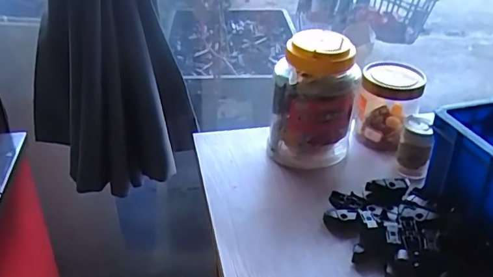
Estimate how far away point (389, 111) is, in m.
0.656
